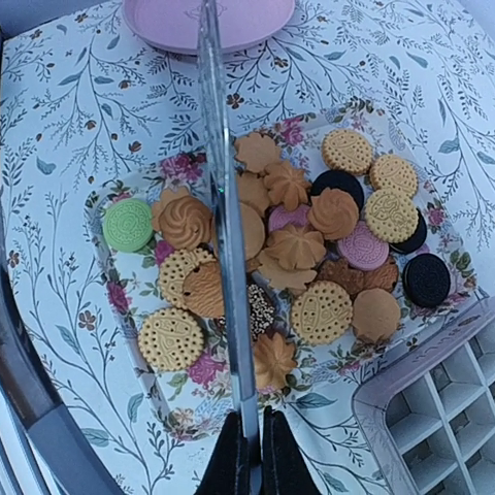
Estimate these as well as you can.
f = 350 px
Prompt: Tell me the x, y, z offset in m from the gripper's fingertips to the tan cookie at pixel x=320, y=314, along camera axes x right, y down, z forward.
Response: (0.048, -0.003, 0.155)

